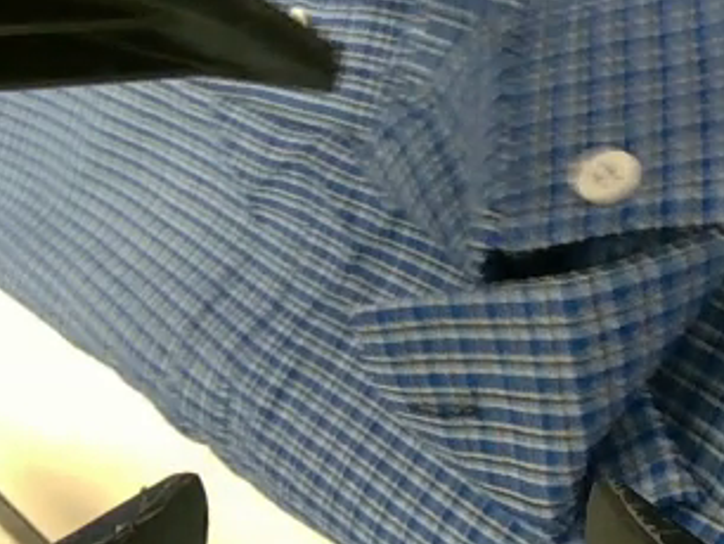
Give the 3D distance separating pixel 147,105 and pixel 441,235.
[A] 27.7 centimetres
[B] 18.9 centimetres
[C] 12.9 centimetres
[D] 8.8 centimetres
[B]
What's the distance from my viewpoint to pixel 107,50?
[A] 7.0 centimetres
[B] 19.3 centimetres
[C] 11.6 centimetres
[B]
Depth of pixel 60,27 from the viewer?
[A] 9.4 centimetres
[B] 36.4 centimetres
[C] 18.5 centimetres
[C]
